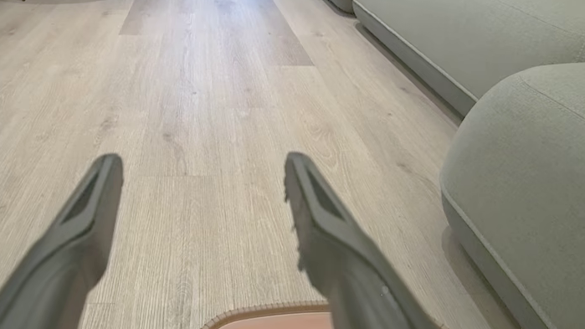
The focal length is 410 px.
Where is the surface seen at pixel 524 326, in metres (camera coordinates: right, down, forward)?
(0.306, 0.215, 0.630)

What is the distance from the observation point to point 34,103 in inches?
40.67

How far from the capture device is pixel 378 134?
1121mm

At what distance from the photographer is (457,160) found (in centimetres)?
72.3

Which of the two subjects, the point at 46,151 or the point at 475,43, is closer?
the point at 46,151

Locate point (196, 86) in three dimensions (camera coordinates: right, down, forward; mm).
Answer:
(-298, -241, 1227)

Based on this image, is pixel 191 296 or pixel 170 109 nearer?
pixel 191 296

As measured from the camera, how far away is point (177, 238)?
0.743m

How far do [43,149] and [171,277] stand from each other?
49.2 cm

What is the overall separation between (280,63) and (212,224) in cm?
81.6

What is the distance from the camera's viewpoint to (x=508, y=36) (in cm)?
97.7

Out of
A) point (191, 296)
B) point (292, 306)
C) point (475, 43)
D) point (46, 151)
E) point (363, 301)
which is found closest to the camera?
point (363, 301)

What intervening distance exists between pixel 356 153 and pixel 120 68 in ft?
2.669

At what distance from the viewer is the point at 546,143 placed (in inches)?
22.43

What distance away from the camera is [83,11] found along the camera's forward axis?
5.561 feet

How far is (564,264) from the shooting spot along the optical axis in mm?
547

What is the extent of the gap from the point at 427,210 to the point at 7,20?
176.2cm

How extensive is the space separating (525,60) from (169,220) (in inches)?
31.64

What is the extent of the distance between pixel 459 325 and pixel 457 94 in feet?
2.118

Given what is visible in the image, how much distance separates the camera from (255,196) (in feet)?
2.839

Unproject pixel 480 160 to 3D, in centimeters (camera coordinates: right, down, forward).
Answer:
(27.6, -0.9, 67.3)

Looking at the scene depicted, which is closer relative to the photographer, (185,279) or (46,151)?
(185,279)

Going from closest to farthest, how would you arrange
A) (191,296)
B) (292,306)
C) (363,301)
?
(363,301) < (292,306) < (191,296)
